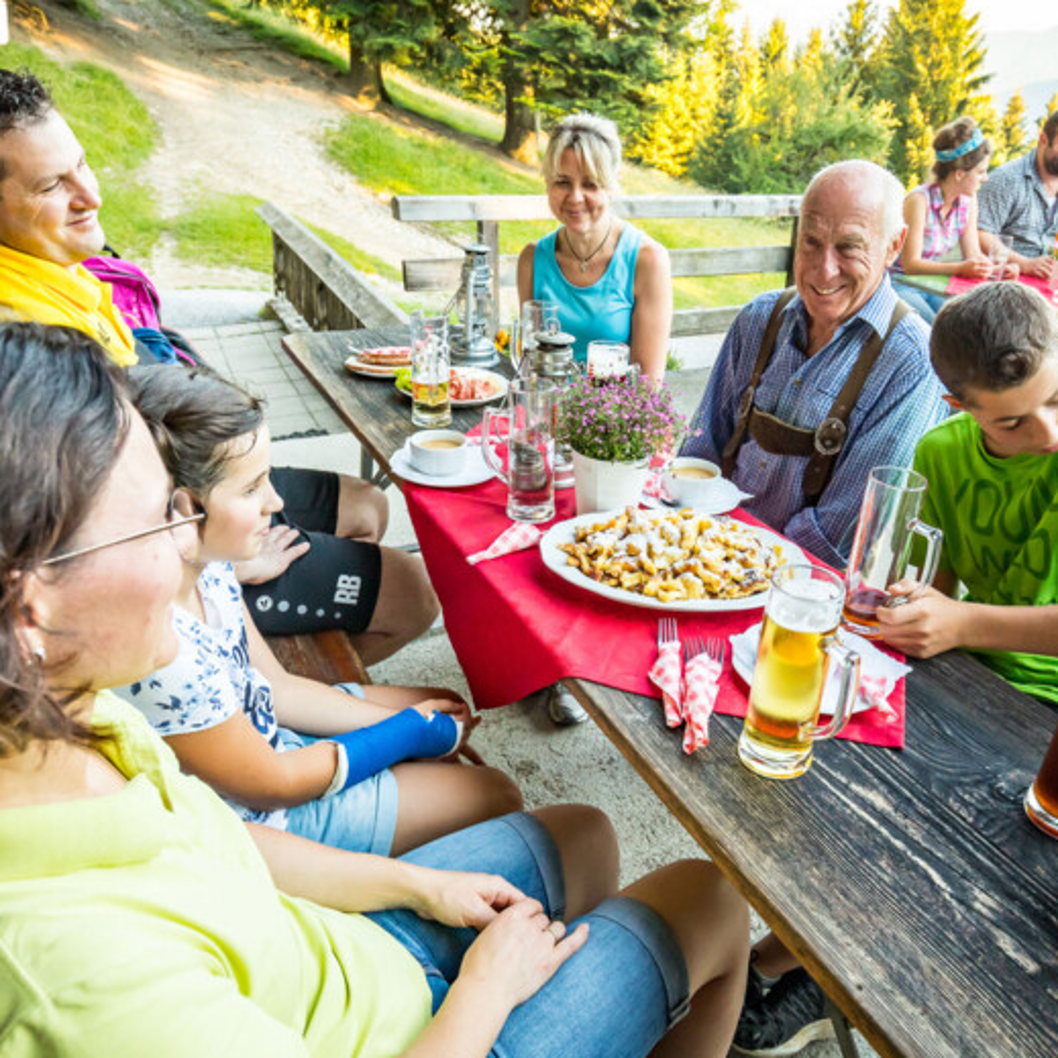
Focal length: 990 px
Q1. The eyeglasses — depth in inches? Roughly is fine. Reply in plain English.
A1. About 24 inches from the camera.

Q2. Length of the straight line joining the eyeglasses at (x=139, y=533) and the spot at (x=710, y=808) in inches? Roughly is fine. Reply in plain English.
A2. Roughly 19 inches.

Q3. Which lies at the greater depth: the spot at (x=571, y=1010) or the spot at (x=70, y=965)? Reply in plain English.
A3. The spot at (x=571, y=1010), it's more distant.

Q4. How far does the camera sit from the spot at (x=710, y=808) in inches? Roughly is fine. Reply in plain English.
A4. Somewhere near 32 inches.

Q5. If you measured straight from the spot at (x=70, y=965) to the spot at (x=910, y=885) with a ruler, what would you get in inches? Roughly is fine. Reply in plain English.
A5. They're about 23 inches apart.

Q6. The spot at (x=910, y=885) is how far from the camera in inches? Roughly is fine. Reply in plain English.
A6. About 30 inches.

